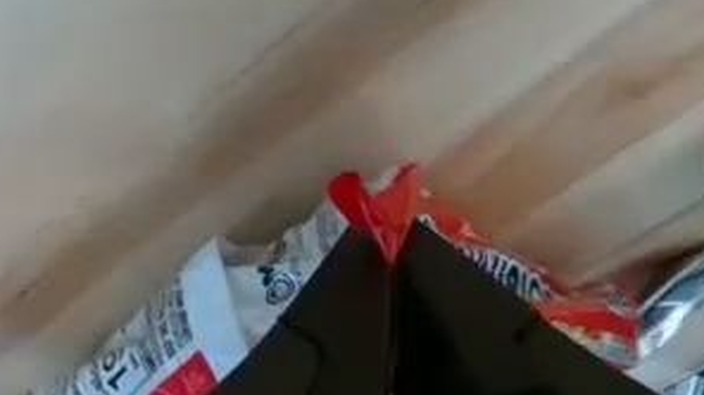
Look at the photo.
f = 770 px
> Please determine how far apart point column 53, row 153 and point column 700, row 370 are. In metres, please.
It comes to 0.335 metres.
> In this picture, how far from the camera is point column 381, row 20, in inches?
4.2 inches from the camera.
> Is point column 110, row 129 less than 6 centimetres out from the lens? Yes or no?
No.
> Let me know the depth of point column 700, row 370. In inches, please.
Estimated at 14.3 inches.
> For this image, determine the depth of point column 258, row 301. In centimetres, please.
Looks like 12.6 centimetres.
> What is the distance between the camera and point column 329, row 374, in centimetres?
It's roughly 6.6 centimetres from the lens.
